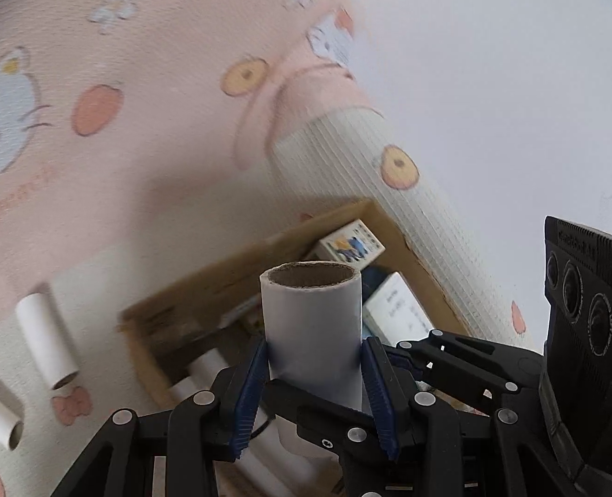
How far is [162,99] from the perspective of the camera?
29.7 cm

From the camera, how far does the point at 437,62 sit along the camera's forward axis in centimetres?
32.3

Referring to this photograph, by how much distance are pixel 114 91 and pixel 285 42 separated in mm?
237

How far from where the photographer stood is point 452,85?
0.325 m

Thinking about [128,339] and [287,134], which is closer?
[128,339]

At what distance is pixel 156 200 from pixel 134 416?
14.33 inches

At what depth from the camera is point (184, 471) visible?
0.044 m

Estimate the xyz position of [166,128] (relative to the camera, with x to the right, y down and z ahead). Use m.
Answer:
(-0.189, -0.165, 0.328)

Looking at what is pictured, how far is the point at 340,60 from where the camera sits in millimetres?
361

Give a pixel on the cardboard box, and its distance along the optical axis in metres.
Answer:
(250, 259), 0.205 metres

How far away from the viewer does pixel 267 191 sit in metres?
0.446

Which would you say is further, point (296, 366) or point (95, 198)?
point (95, 198)

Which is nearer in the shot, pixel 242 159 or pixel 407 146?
pixel 407 146

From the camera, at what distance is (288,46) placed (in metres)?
0.331

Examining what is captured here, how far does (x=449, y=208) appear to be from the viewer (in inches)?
12.67

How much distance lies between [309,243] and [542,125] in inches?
14.77

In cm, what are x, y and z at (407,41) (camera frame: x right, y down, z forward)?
(14.8, -32.2, 33.1)

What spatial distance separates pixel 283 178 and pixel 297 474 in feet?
1.279
